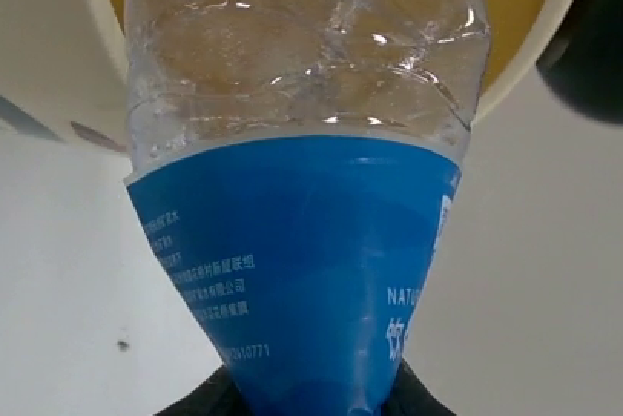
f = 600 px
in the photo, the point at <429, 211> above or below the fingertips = above
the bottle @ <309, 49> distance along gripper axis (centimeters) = 2
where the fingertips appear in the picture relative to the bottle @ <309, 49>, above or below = below
